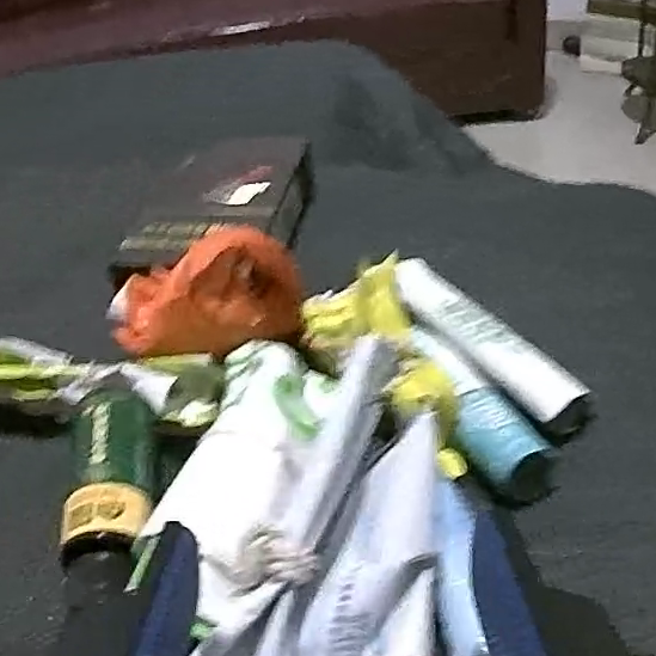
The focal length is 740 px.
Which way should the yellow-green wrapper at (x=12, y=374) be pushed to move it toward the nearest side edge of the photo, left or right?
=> left
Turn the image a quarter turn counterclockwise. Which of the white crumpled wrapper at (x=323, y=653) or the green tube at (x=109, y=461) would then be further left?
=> the green tube
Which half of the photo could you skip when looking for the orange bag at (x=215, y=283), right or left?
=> right
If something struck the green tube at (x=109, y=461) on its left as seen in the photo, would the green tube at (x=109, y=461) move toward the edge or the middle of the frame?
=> the middle
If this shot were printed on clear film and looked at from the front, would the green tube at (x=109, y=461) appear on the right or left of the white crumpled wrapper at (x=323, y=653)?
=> left
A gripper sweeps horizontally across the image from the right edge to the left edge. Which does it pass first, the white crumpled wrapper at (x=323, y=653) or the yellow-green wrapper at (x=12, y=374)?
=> the white crumpled wrapper
